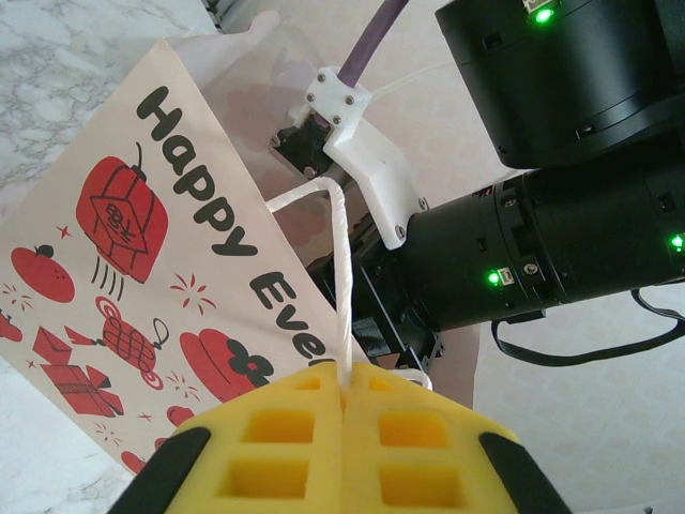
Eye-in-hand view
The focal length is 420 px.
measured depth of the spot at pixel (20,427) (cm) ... 28.0
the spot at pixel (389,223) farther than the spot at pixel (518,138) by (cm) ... 4.1
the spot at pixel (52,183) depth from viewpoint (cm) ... 18.3
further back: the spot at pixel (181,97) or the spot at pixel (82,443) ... spot at pixel (82,443)
